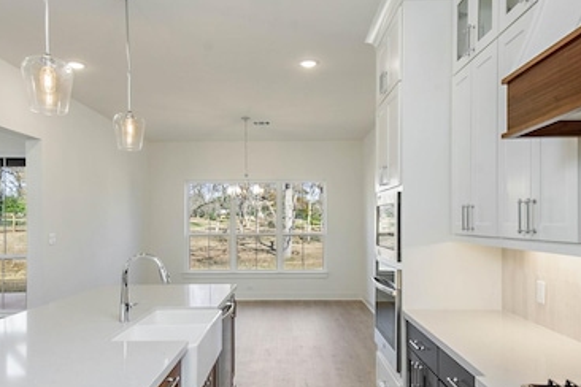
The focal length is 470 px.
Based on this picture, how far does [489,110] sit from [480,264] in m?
1.00

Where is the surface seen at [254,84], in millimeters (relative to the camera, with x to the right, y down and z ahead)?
(-383, -1147, 5143)

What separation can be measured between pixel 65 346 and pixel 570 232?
2082mm

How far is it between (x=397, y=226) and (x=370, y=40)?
159 centimetres

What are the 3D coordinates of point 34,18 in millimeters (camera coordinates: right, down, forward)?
(-1847, -1251, 3499)

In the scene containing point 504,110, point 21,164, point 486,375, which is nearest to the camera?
point 486,375

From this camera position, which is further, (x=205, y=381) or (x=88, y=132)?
(x=88, y=132)

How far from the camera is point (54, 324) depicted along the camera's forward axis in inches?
96.3

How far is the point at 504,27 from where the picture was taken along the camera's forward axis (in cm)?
226

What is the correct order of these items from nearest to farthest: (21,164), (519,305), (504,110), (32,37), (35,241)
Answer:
(504,110)
(519,305)
(32,37)
(35,241)
(21,164)

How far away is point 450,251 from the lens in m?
2.89

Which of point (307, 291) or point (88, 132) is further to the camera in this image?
point (307, 291)

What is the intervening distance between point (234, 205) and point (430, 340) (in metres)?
6.58

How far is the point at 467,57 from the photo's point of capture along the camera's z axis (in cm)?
270

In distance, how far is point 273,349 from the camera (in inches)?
206

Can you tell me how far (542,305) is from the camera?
2.44 m

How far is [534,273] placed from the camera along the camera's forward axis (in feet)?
8.27

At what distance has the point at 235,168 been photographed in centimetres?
866

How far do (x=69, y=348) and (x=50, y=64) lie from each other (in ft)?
4.33

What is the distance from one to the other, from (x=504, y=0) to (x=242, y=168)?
6.64m

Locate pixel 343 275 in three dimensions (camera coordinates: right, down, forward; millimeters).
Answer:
(954, 1488, 8397)

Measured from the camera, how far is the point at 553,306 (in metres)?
2.33

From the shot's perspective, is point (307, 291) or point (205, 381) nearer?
point (205, 381)
